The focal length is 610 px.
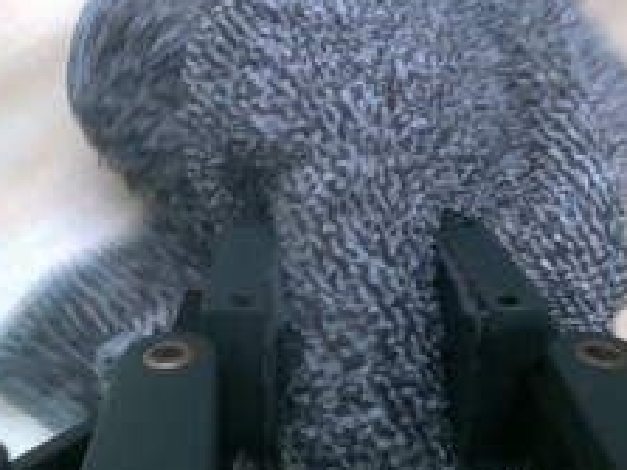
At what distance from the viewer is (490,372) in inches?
2.98

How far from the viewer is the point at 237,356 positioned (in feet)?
0.243

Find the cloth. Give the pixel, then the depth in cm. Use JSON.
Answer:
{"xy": [369, 164], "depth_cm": 9.1}

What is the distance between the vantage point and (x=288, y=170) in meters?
0.090

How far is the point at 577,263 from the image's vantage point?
96 mm

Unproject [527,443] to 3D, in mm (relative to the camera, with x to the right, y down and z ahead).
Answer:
(27, 26, 78)

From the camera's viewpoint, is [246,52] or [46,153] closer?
[246,52]

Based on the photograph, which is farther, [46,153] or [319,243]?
[46,153]

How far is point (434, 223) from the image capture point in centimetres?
9.2

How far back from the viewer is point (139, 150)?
0.319 feet

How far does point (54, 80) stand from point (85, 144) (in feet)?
0.064

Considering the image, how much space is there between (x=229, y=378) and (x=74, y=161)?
0.085 meters

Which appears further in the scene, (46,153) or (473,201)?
(46,153)

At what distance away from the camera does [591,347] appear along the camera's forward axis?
7.2 centimetres

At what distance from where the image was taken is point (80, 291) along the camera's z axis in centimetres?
9.9

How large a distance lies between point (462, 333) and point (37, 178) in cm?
10.2

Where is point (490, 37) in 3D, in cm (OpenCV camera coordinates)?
(3.0, -3.3, 10.3)

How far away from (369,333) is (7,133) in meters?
0.101
